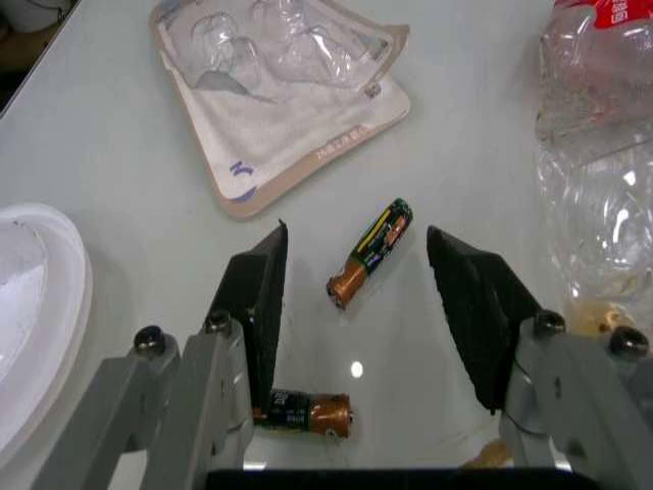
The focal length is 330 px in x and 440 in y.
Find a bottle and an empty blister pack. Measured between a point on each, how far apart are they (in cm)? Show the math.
Bottle: at (601, 153), depth: about 13.8 cm
Empty blister pack: at (281, 97), depth: about 18.1 cm
Difference in the image plane: about 14.5 cm
Depth difference = 18.1 - 13.8 = 4.3 cm
Straight-line distance = sqrt(difference in the image plane^2 + depth difference^2) = sqrt(14.5^2 + 4.3^2) = 15.1 cm
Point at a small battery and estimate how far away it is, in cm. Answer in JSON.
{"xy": [368, 254], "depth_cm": 12.8}
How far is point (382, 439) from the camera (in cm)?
10.5
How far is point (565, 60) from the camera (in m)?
0.140
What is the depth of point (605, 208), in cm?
13.1
